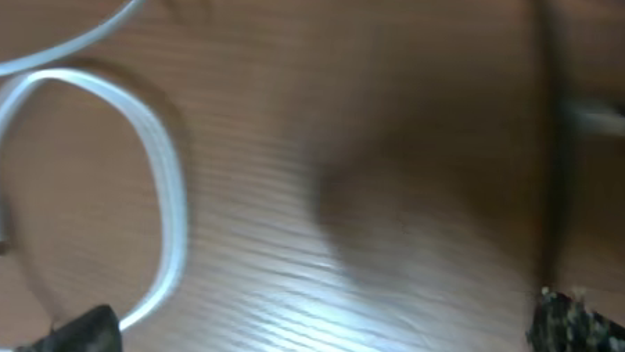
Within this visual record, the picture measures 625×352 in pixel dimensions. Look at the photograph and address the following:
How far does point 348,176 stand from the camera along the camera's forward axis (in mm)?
152

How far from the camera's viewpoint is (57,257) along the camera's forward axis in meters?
0.189

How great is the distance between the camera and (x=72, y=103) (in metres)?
0.188

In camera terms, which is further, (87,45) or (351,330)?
(87,45)

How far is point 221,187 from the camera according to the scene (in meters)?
0.166

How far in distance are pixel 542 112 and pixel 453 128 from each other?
0.026 m

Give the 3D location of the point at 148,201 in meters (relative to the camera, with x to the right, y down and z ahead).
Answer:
(-0.064, 0.010, 0.176)

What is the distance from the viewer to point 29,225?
0.637 feet

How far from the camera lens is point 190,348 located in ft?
0.553

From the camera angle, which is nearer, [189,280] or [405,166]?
[405,166]

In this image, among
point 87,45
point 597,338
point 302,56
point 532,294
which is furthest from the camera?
point 87,45

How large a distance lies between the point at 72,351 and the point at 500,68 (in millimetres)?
134

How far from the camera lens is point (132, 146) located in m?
0.179

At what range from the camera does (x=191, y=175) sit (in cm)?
17.0

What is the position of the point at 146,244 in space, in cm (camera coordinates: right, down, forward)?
(-6.5, 2.7, 17.6)

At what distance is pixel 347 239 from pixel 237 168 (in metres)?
0.048

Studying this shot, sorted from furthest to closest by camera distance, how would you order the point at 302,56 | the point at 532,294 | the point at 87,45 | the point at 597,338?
the point at 87,45
the point at 302,56
the point at 532,294
the point at 597,338

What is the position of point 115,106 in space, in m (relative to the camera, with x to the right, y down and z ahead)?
(-0.079, -0.028, 0.182)

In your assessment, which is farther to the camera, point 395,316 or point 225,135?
point 225,135

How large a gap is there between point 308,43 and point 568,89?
0.275 feet

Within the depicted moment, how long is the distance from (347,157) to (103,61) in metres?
0.110

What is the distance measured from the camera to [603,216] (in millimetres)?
128

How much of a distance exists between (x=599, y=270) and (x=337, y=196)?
0.081 m
